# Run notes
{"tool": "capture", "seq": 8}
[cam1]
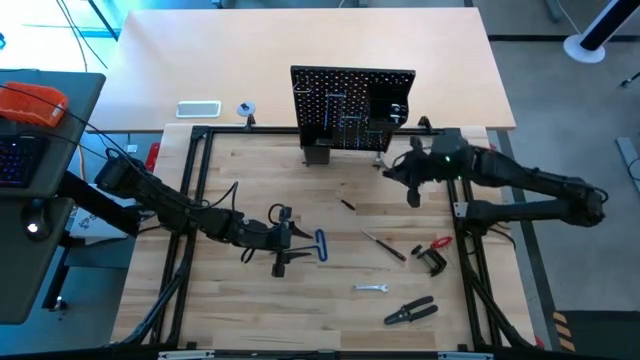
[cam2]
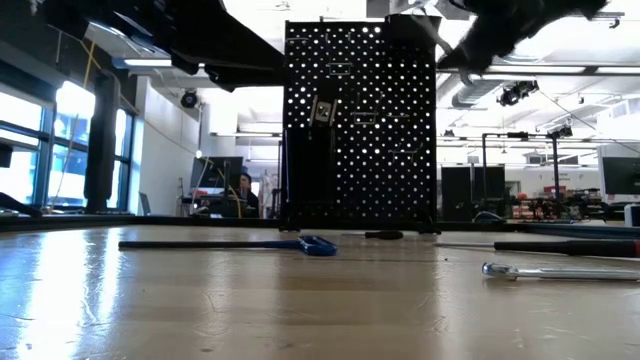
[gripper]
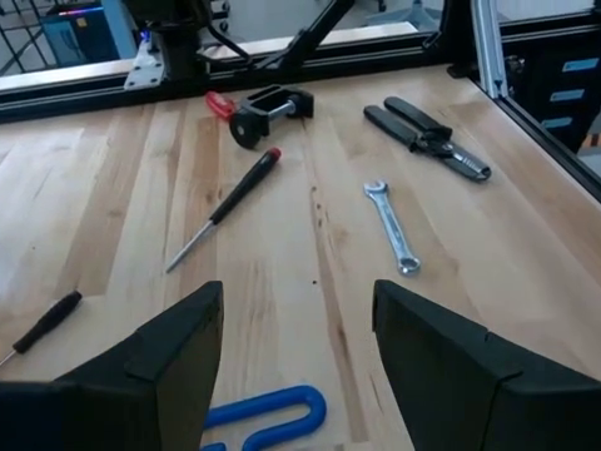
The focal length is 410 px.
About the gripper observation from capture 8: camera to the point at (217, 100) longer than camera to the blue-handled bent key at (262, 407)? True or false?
true
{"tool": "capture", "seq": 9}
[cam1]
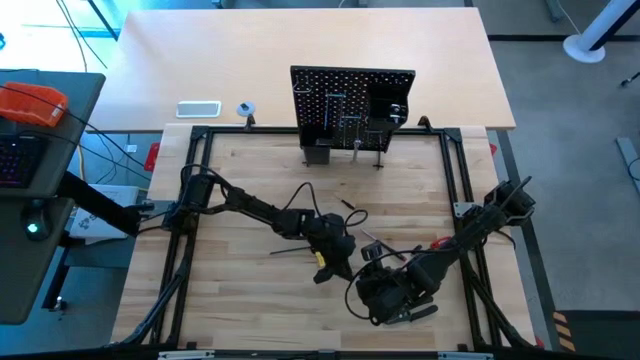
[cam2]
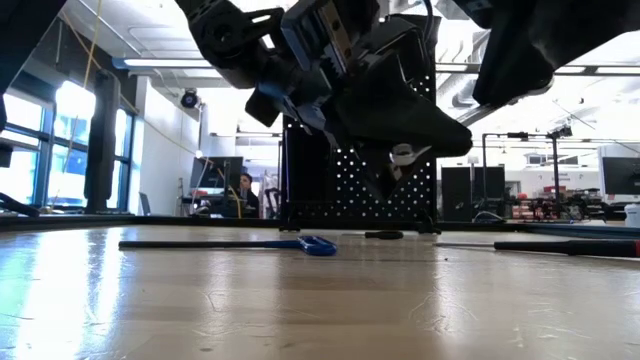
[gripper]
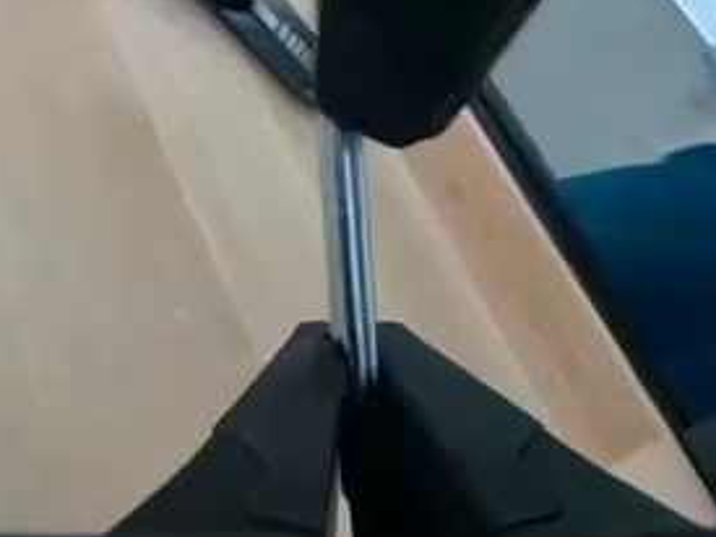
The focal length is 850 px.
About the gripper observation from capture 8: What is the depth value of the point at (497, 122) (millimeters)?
448 mm
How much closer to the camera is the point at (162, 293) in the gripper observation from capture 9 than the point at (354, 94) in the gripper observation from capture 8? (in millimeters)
317 mm
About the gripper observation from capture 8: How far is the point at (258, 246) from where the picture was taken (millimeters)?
333 mm
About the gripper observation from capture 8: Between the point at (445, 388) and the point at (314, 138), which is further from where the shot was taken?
the point at (314, 138)
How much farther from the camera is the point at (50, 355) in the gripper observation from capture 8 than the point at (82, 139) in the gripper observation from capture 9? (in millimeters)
58 mm
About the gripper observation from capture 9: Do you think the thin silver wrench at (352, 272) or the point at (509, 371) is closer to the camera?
the thin silver wrench at (352, 272)
